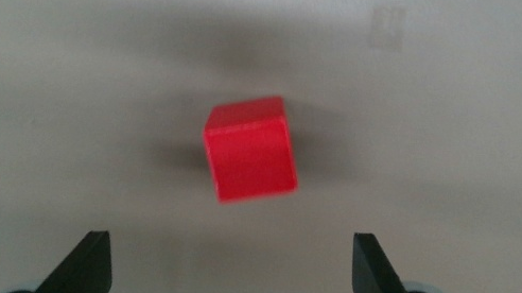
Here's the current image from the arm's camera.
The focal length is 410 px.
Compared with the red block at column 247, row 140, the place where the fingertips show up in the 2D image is lower.
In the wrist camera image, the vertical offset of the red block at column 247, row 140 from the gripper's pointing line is 0.027 m up.
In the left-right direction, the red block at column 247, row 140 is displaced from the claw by 0.004 m right.
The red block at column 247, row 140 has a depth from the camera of 0.227 m.
